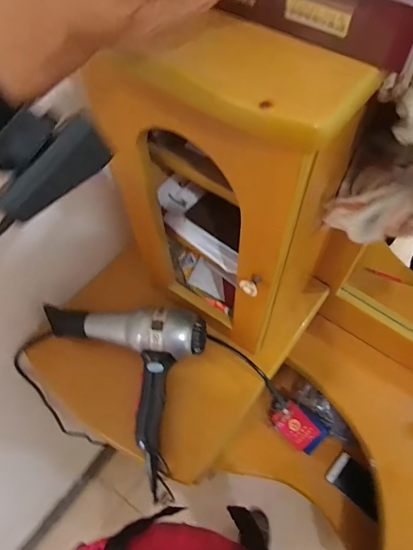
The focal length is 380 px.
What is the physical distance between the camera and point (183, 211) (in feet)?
1.782

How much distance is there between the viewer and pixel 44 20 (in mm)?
204

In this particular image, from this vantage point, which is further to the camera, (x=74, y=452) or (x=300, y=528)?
(x=300, y=528)

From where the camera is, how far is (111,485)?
1223mm

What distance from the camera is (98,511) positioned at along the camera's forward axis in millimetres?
1184

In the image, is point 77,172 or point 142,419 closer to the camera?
point 77,172

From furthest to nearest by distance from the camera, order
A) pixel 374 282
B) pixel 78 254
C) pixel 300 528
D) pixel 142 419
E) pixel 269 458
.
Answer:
pixel 300 528 > pixel 374 282 > pixel 269 458 > pixel 78 254 > pixel 142 419

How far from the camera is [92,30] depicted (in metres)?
0.213

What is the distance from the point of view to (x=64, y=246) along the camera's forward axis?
0.669 metres

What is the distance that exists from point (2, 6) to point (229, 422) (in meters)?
0.542

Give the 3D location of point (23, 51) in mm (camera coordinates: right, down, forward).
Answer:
(-88, -108, 202)

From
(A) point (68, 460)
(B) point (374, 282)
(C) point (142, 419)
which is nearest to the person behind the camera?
(C) point (142, 419)

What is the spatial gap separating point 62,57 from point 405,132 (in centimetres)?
23.7

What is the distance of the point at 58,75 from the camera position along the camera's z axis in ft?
0.715

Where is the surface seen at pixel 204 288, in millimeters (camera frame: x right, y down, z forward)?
(-2, 25, 656)

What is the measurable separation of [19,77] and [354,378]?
0.727 m

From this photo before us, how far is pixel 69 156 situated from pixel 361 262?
969 millimetres

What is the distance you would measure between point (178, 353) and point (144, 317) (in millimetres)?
75

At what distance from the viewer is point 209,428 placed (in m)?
0.572

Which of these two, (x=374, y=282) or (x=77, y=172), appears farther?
(x=374, y=282)

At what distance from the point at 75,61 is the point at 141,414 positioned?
46.8 centimetres

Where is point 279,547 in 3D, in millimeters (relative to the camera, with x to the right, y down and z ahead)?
(272, 1012, 1303)

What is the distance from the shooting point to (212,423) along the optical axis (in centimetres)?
57.8
